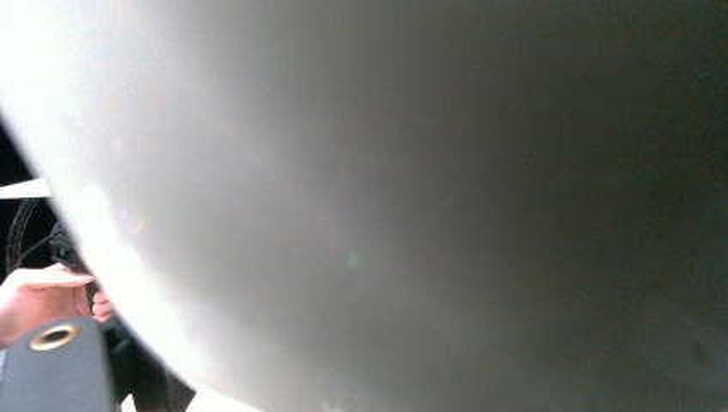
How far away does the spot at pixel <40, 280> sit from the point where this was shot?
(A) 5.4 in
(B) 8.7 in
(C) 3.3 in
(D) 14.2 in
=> D
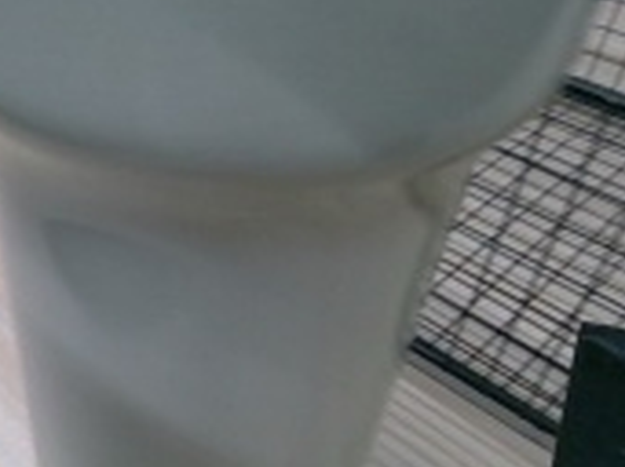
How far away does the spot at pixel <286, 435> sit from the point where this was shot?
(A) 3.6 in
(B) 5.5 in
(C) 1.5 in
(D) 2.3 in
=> B
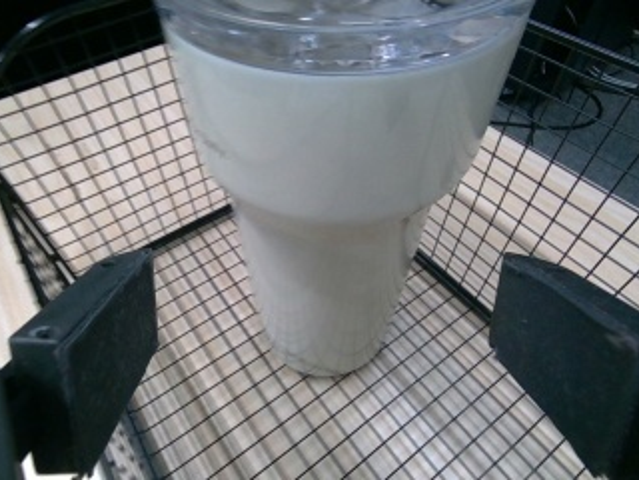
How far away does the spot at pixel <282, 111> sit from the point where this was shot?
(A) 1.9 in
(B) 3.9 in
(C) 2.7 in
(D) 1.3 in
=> B
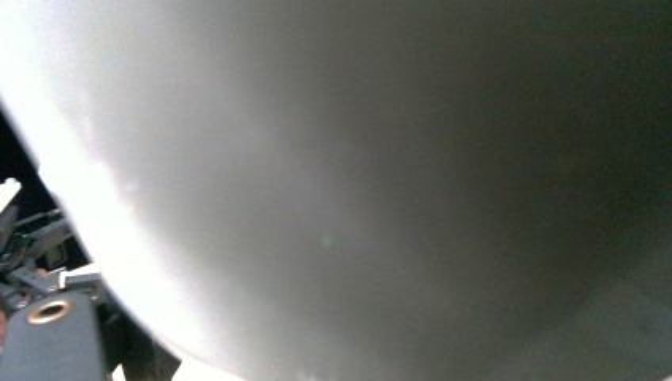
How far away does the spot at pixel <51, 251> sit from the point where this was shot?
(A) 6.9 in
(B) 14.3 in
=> B
